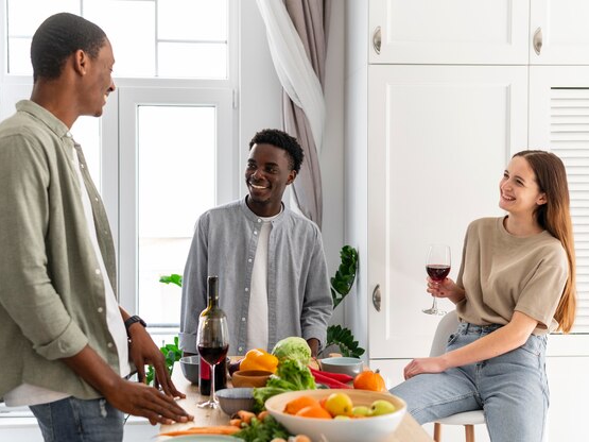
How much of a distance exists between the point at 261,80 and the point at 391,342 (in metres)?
1.42

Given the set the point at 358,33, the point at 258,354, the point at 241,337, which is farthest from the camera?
the point at 358,33

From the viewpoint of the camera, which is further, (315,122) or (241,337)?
(315,122)

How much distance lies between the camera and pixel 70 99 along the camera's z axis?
1674 millimetres

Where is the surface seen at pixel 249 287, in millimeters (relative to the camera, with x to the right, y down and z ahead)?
(-166, 247, 2790)

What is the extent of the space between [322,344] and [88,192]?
135 centimetres

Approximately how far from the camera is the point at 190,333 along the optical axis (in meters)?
2.73

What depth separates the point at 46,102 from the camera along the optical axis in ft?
5.43

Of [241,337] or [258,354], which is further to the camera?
[241,337]

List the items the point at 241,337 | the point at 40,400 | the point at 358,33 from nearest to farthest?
the point at 40,400
the point at 241,337
the point at 358,33

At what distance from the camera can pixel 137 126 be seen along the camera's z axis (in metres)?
3.73

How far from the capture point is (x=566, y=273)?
2546 mm

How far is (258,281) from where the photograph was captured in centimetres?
280

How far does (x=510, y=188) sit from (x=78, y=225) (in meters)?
1.63

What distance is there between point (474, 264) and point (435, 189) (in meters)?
0.47

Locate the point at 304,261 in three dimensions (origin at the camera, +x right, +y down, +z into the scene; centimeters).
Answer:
(4, 16, 289)

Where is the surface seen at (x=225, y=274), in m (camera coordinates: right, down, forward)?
(-0.26, 0.20, 2.78)

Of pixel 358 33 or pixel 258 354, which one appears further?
pixel 358 33

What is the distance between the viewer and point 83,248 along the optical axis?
1590mm

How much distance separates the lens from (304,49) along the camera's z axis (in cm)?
352

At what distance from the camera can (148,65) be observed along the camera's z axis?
3.75 meters

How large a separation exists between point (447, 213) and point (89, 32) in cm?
185

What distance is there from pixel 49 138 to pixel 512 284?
167 centimetres
